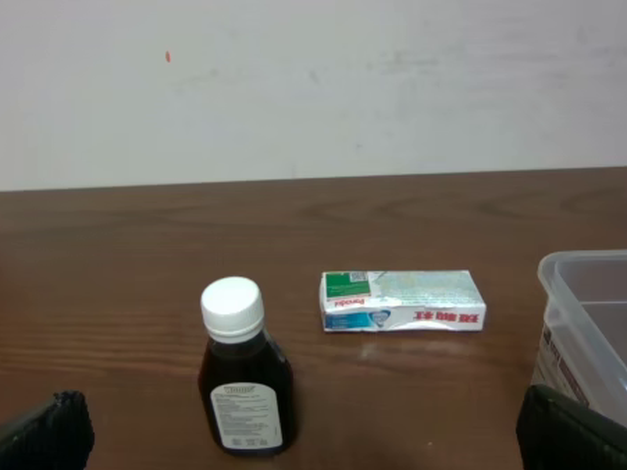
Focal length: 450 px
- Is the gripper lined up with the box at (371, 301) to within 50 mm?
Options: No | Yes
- No
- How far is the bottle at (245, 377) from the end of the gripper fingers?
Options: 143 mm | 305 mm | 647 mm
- 143 mm
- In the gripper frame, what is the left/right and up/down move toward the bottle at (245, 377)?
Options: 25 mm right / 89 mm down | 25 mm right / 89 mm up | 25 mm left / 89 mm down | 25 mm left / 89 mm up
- 25 mm left / 89 mm down
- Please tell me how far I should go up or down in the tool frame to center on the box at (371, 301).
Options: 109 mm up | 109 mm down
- 109 mm down
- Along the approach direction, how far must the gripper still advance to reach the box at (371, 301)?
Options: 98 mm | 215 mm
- 215 mm
